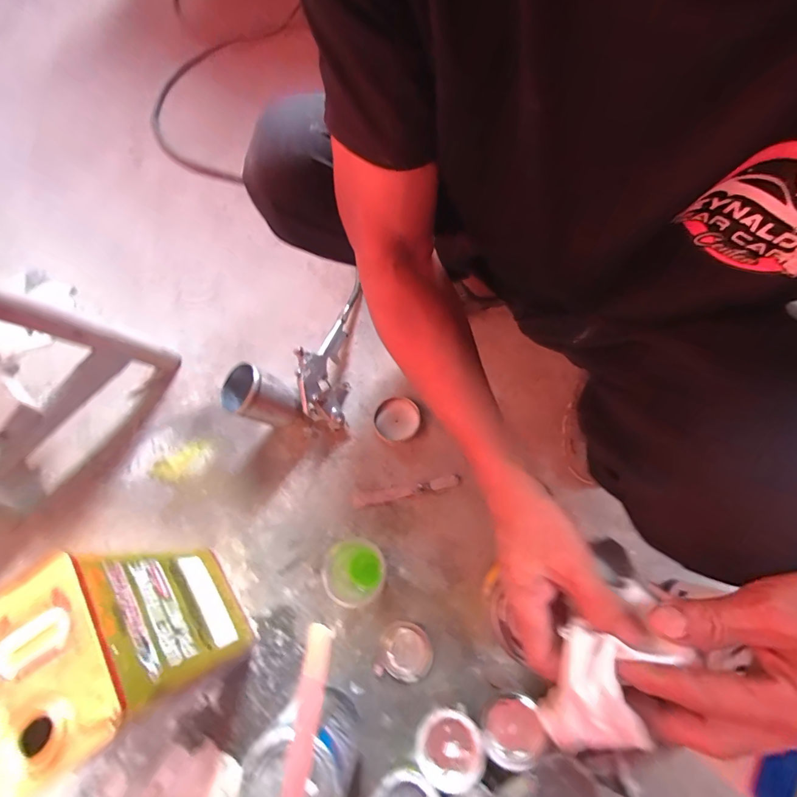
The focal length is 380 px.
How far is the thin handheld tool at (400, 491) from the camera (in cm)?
59.0
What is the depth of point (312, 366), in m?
0.549
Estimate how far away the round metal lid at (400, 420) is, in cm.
62.0
